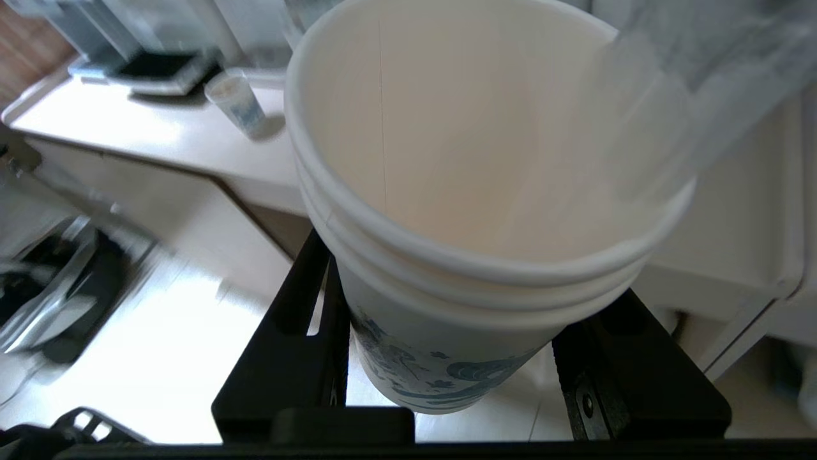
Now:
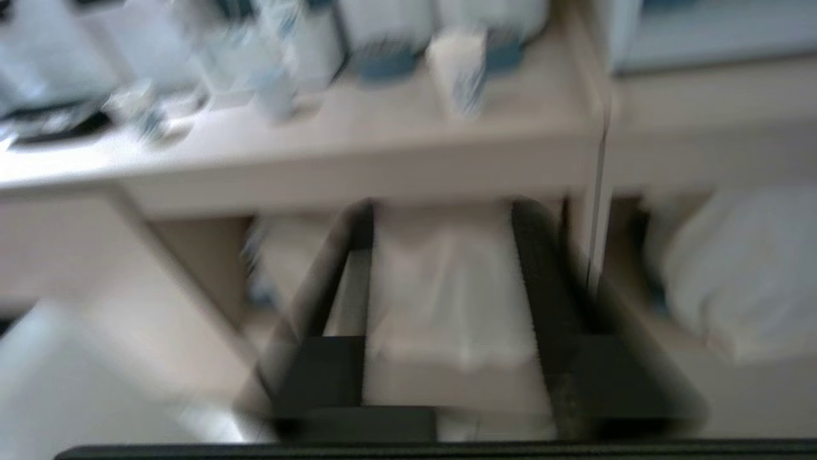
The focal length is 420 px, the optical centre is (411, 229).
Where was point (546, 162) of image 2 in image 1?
[683, 292]
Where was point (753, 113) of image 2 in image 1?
out of view
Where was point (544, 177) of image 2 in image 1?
[675, 301]
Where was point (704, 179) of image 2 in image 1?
out of view
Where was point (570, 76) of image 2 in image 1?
[755, 167]
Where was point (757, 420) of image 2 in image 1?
out of view
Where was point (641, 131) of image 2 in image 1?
out of view
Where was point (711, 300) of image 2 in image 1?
out of view
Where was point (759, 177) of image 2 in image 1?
out of view
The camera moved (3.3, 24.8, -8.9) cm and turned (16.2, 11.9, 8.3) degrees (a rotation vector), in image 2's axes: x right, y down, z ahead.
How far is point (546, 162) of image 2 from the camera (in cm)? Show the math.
Same point in image 1: (683, 292)
Lens distortion: small
Without the rotation = (683, 292) rotated by (-16.2, -11.9, -8.3) degrees = (600, 374)
Parallax in y = 374 − 162 = 212 px
Pixels from centre = 374 − 229 = 145 px
Depth = (focal length × move down − pixels from centre × move ahead) / parallax = (420 × 24.8 − 145 × (-8.9)) / 212 = (10416 − (-1290.5)) / 212 = 11706.5 / 212 = 55.2 cm
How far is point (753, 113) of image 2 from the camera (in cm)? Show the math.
Same point in image 1: out of view, so can't triangulate
Depth ≈ 46.1 cm
